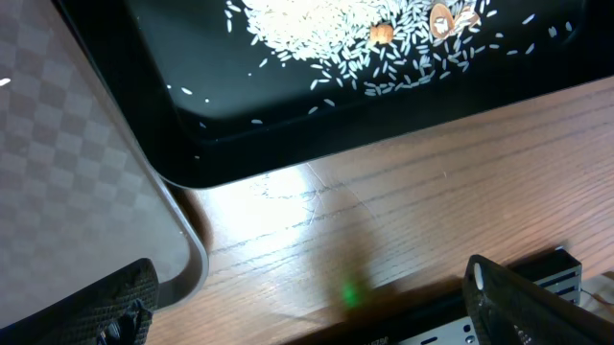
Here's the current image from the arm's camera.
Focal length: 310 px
Question: Gripper aimed at the black tray seen at (191, 114), within 5cm?
Answer: No.

Question: find the forward offset of the black tray seen at (191, 114) from the fingertips along the gripper's axis
In centimeters, please.
Answer: 11cm.

